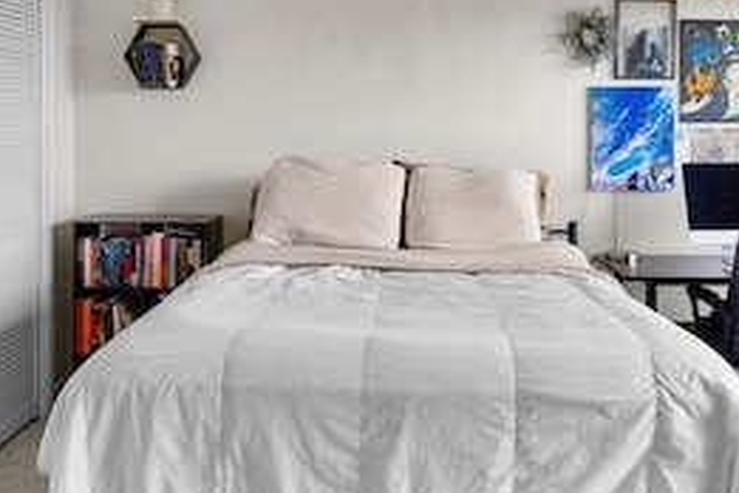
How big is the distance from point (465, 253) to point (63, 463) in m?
1.79

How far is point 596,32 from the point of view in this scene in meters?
3.58

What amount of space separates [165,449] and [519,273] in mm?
1559

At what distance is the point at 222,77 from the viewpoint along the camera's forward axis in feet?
12.3

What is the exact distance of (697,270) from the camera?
10.5 feet

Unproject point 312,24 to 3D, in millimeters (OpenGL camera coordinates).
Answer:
(-264, 1090, -3682)

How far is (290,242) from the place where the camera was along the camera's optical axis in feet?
10.9

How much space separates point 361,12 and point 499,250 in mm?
1363

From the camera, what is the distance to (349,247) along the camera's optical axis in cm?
321

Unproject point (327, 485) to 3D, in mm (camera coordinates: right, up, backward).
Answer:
(-83, -495, -1770)

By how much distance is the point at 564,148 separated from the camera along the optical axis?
12.2 ft

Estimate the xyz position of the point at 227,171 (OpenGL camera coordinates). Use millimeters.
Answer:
(-674, 388, -3815)

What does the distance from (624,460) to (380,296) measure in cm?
99

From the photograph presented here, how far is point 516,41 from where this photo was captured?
3.66 m

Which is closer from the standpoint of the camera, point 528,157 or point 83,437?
point 83,437

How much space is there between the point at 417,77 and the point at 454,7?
0.39 metres

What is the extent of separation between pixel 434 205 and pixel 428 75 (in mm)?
748

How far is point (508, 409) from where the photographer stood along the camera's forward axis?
174cm

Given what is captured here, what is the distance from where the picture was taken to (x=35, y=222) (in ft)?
11.5
